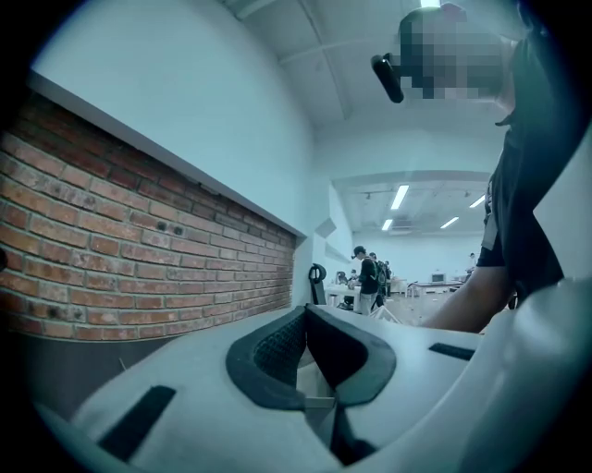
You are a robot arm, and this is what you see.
- the point at [396, 180] depth value: 1.44 metres
- straight-line distance the point at [183, 155] to the point at [304, 149]: 1.37 metres
- estimated depth of the point at [304, 149]: 1.44 metres
- depth reading for the point at [422, 243]: 4.31 metres
- farther of the point at [237, 156] and the point at [285, 160]: The point at [285, 160]
